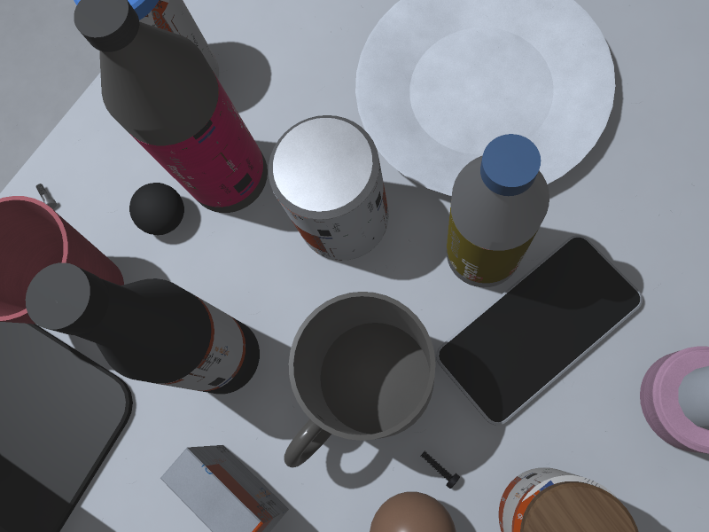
estimated 3D distance, the bolt located at (441, 470) to the bottle located at (496, 211) (inches) = 8.0
closer: the plate located at (483, 83) or the bolt located at (441, 470) = bolt
depth at the can located at (331, 185) (inches) = 16.0
